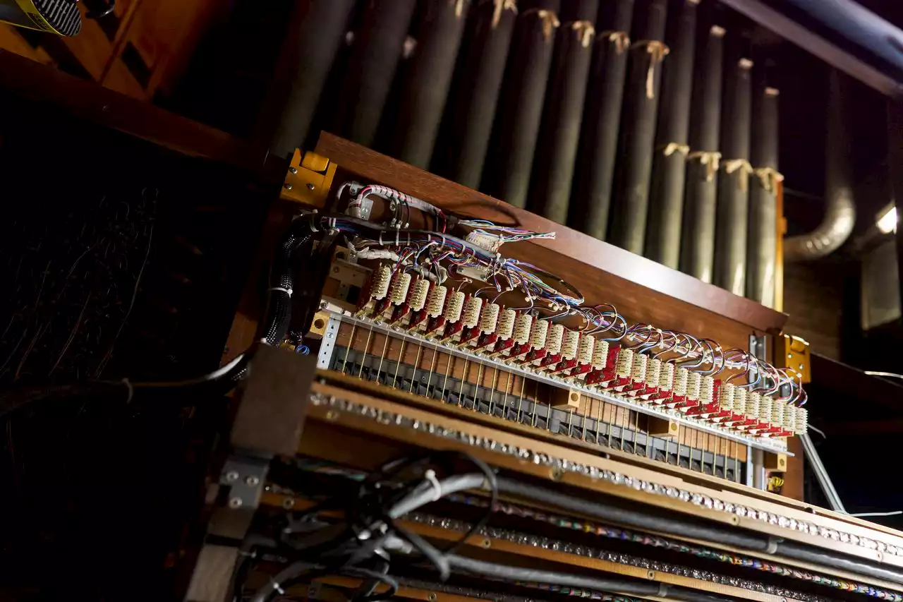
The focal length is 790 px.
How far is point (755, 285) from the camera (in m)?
2.014
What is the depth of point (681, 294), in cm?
180.3
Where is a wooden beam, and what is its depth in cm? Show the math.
Pixel: (561, 248)
Edges: (319, 143), (779, 331)
Size in the image = √((779 − 319)² + (331 − 143)²) = 497 px
Actual size ≈ 107.7 cm
Depth = focal length × actual size / size in the image = 790 × 107.7 / 497 = 171.2 cm
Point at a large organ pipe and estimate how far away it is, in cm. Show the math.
Pixel: (703, 158)
Edges: (696, 276), (712, 25)
Size in the image = √((712 − 696)² + (276 − 25)²) = 252 px
Actual size ≈ 69.2 cm
Depth = focal length × actual size / size in the image = 790 × 69.2 / 252 = 216.9 cm
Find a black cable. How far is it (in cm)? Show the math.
Pixel: (633, 518)
Edges: (497, 483), (766, 548)
Size in the image = √((766 − 497)² + (548 − 483)²) = 277 px
Actual size ≈ 41.8 cm
Depth = focal length × actual size / size in the image = 790 × 41.8 / 277 = 119.2 cm
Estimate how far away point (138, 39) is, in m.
1.707
